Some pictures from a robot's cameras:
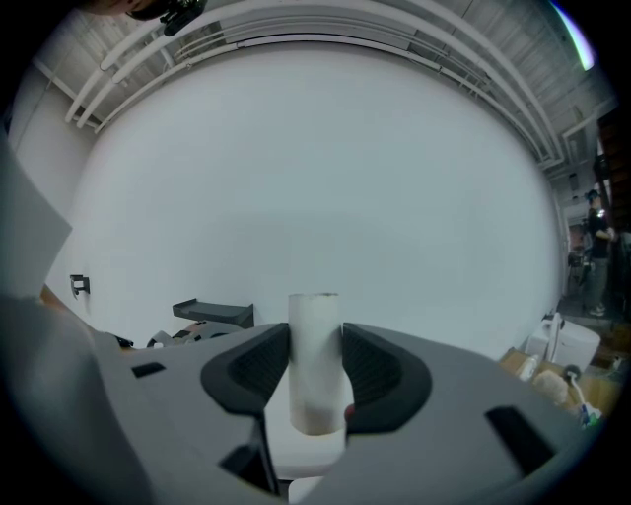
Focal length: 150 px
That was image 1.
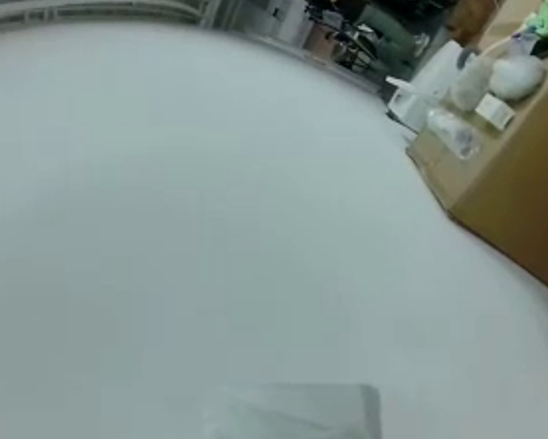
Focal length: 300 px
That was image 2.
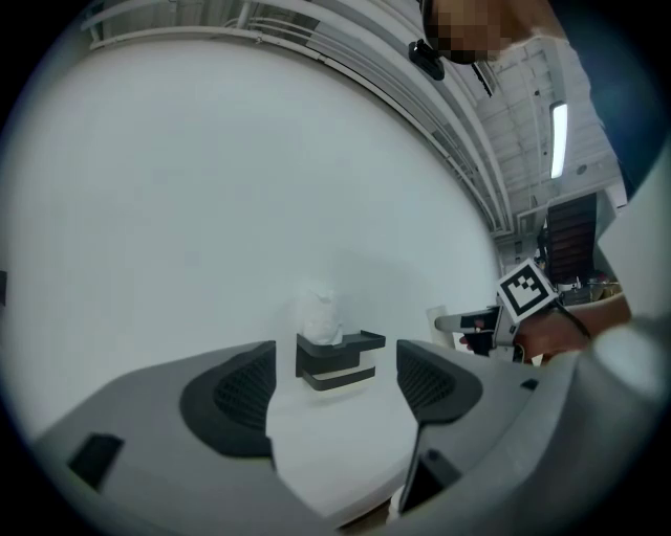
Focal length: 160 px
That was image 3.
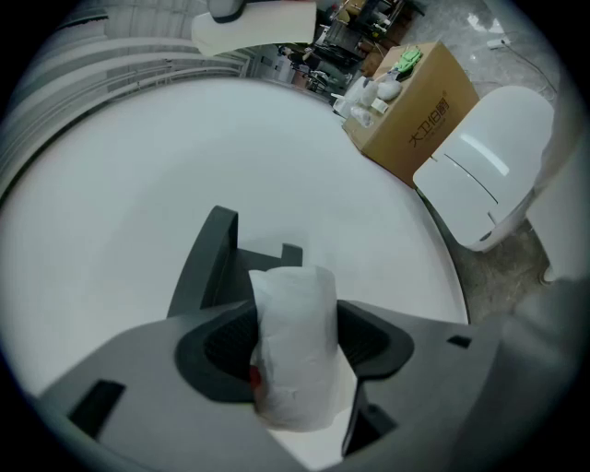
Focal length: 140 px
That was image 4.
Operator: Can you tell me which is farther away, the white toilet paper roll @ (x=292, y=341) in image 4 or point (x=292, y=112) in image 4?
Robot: Point (x=292, y=112) in image 4
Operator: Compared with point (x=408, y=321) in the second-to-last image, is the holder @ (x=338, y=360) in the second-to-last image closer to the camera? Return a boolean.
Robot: True
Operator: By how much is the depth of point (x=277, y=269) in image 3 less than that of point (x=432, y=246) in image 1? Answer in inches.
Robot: 2.1 inches
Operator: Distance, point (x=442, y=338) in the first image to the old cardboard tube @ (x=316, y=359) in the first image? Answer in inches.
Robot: 19.4 inches
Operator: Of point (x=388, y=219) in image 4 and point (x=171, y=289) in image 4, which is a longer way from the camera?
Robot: Point (x=388, y=219) in image 4
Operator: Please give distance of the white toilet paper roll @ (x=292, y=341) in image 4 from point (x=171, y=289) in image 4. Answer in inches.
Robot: 6.0 inches
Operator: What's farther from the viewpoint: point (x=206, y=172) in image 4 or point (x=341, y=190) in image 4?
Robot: Point (x=341, y=190) in image 4
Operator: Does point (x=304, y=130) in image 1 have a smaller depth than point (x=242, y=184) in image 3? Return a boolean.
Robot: False
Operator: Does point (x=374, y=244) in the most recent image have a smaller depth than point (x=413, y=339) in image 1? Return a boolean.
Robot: False
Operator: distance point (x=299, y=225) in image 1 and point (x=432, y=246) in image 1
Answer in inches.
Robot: 14.7 inches
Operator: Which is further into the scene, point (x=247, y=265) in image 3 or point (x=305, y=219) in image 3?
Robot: Point (x=305, y=219) in image 3
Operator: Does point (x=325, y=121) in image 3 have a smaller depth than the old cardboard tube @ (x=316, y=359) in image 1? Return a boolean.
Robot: False
